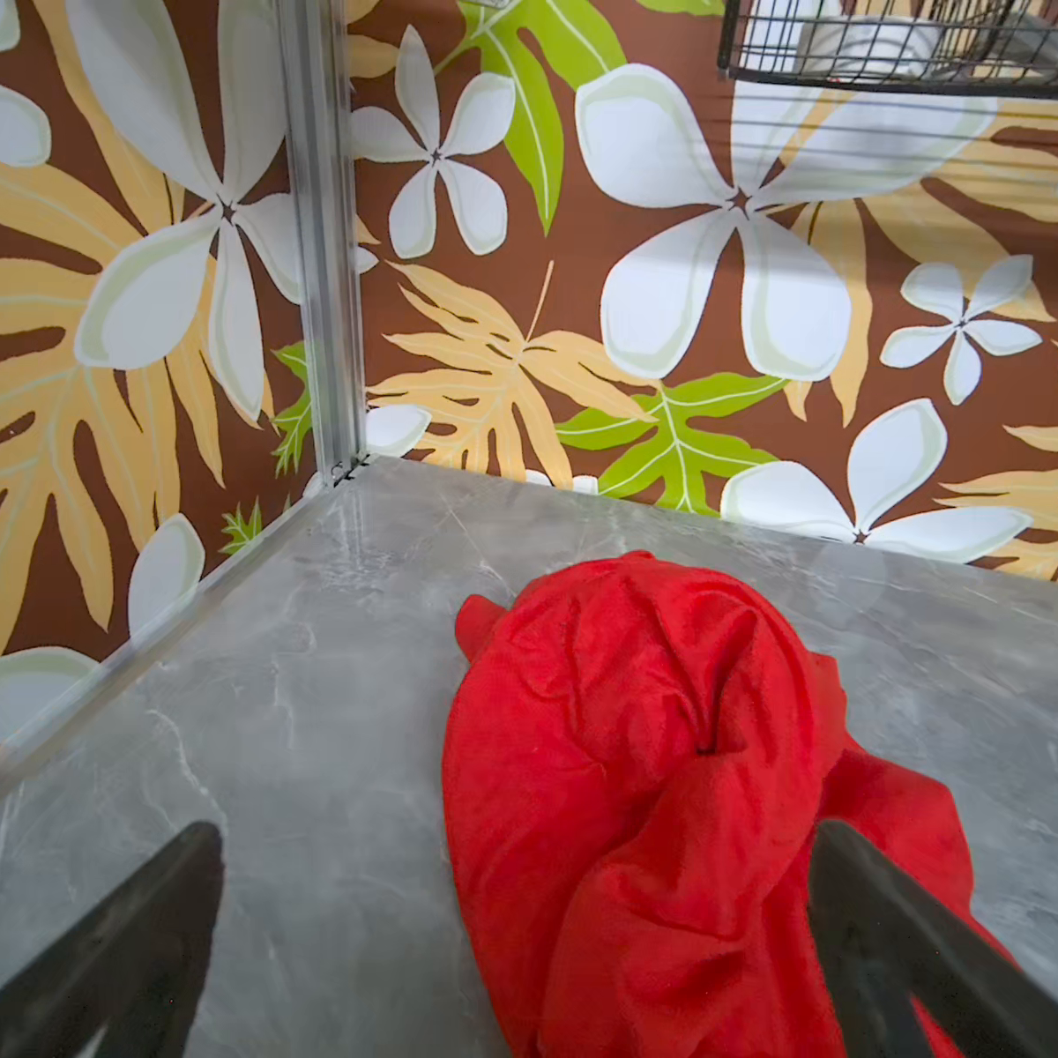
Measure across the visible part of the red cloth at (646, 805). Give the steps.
Actual size ~ 18.8 cm
Opposite edges: (445, 805), (952, 805)
Size in pixels = 952 - 445 = 507 px
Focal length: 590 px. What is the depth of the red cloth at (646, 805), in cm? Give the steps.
Distance from the camera = focal length * actual size / size in pixels = 590 * 18.8 / 507 = 21.9 cm
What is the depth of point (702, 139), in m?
0.415
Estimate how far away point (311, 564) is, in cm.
40.0
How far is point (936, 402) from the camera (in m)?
0.449
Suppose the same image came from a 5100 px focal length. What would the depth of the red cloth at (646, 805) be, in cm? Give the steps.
Distance from the camera = focal length * actual size / size in pixels = 5100 * 18.8 / 507 = 189.1 cm
